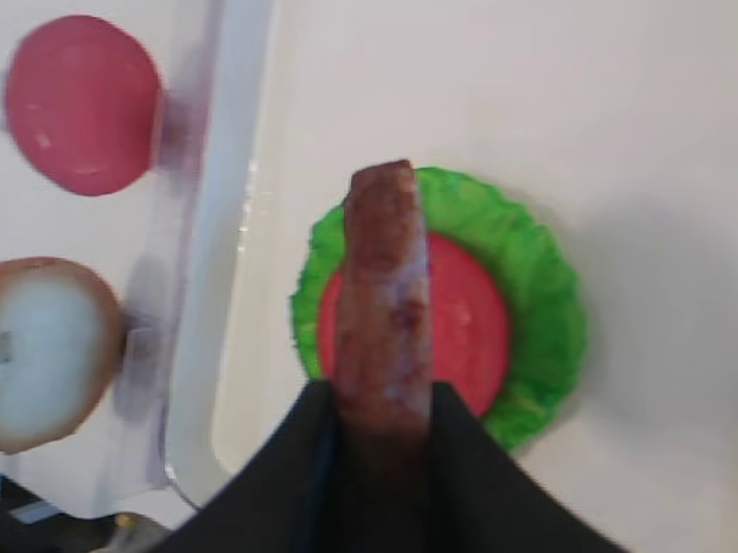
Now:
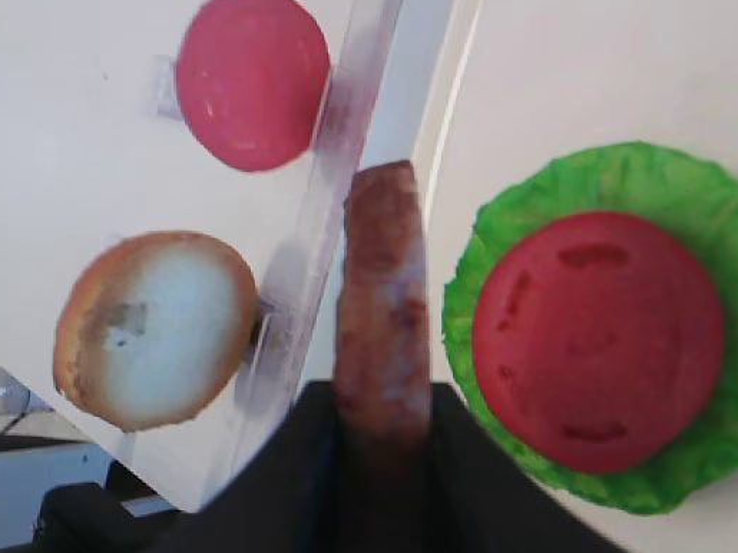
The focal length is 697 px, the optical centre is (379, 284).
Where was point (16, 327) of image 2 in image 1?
out of view
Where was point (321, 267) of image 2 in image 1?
[181, 278]
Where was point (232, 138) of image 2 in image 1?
[73, 170]
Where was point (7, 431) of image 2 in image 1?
out of view
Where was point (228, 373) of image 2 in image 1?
[102, 386]
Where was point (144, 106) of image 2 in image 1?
out of view
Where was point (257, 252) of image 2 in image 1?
[114, 269]
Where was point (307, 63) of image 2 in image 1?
[140, 88]
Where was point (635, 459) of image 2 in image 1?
hidden
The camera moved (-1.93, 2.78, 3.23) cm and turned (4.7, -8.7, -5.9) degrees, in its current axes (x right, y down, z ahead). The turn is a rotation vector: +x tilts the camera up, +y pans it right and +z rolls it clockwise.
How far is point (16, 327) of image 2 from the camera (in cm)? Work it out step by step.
Same point in image 1: out of view, so can't triangulate
Estimated depth: about 53.5 cm
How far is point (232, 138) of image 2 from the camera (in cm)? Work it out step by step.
Same point in image 1: (73, 170)
Lens distortion: small
Without the rotation = (73, 170) rotated by (-4.7, 8.7, 5.9) degrees = (204, 209)
Parallax in y = 209 - 138 = 71 px
Pixels from centre = 209 - 284 = -75 px
Depth = (focal length * move down - pixels from centre * move ahead) / parallax = (697 * 2.78 - (-75) * 3.23) / 71 = (1937.66 - (-242.25)) / 71 = 2179.91 / 71 = 30.7 cm
